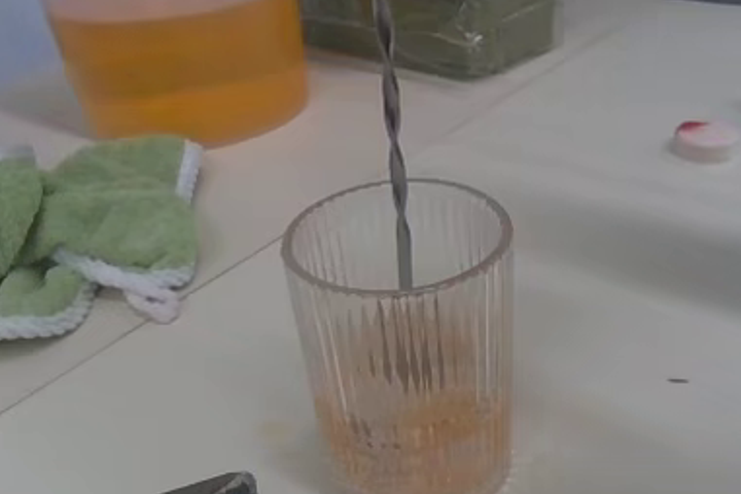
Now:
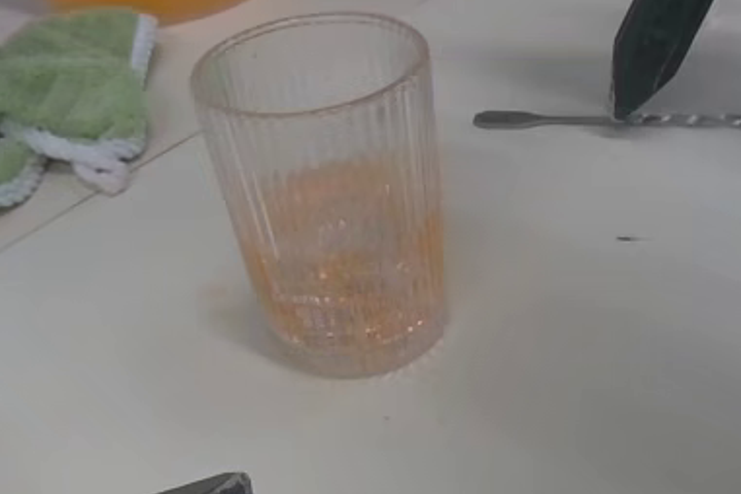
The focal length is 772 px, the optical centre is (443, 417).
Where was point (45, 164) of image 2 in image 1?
[96, 290]
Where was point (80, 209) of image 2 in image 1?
[132, 337]
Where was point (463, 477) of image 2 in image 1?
out of view
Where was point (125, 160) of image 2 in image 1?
[175, 288]
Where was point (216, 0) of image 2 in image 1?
[256, 125]
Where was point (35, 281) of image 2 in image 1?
[90, 413]
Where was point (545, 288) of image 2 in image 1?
[600, 433]
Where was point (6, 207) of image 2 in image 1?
[59, 335]
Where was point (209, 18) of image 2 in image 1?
[248, 141]
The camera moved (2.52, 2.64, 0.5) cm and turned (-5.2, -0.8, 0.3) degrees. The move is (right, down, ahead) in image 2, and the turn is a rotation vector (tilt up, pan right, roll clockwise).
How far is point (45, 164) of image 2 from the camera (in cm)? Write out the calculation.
Same point in image 1: (96, 290)
Lens distortion: small
Without the rotation = (96, 290) rotated by (5.2, 0.8, -0.3) degrees = (102, 220)
Parallax in x = 102 - 45 = 57 px
Pixels from centre = 102 - 443 = -341 px
Depth = (focal length * move right - pixels from centre * move ahead) / parallax = (772 * 2.52 - (-341) * 0.5) / 57 = (1945.44 - (-170.5)) / 57 = 2115.94 / 57 = 37.1 cm
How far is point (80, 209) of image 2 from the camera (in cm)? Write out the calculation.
Same point in image 1: (132, 337)
Lens distortion: small
Without the rotation = (132, 337) rotated by (5.2, 0.8, -0.3) degrees = (140, 268)
Parallax in x = 140 - 80 = 60 px
Pixels from centre = 140 - 443 = -303 px
Depth = (focal length * move right - pixels from centre * move ahead) / parallax = (772 * 2.52 - (-303) * 0.5) / 60 = (1945.44 - (-151.5)) / 60 = 2096.94 / 60 = 34.9 cm
